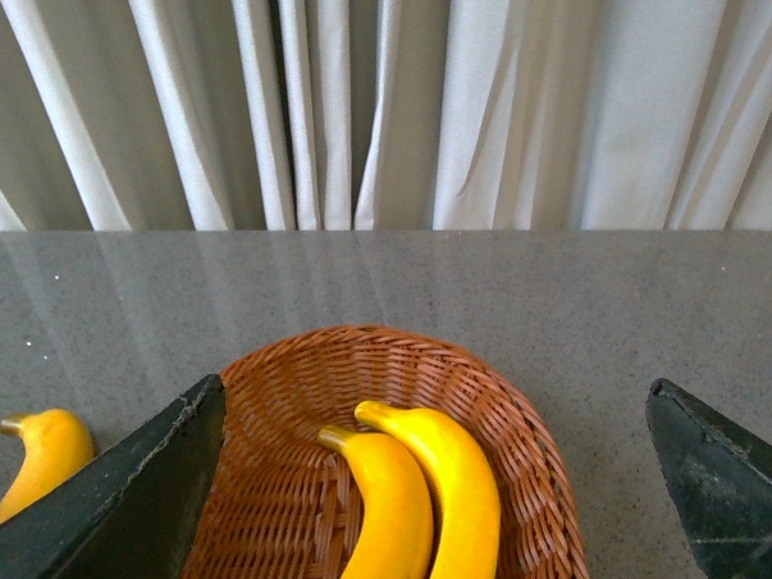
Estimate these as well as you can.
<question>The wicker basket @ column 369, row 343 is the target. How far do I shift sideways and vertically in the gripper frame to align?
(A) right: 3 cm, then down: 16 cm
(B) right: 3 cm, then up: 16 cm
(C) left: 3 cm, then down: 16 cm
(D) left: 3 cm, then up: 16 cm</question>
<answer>(C)</answer>
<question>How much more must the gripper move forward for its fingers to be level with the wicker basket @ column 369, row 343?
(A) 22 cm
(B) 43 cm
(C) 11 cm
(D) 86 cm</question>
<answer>(A)</answer>
